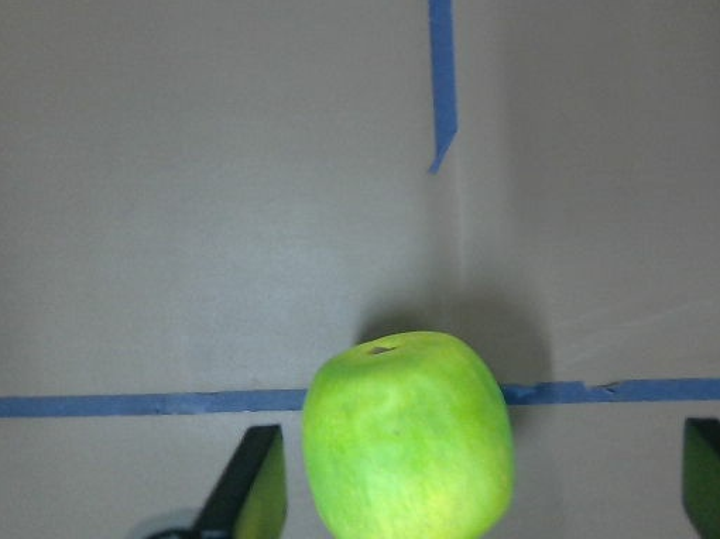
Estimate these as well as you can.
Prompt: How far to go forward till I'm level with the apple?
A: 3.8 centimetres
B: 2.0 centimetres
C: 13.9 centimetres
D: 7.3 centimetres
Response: D

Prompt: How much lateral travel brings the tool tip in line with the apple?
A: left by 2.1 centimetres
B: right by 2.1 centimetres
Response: A

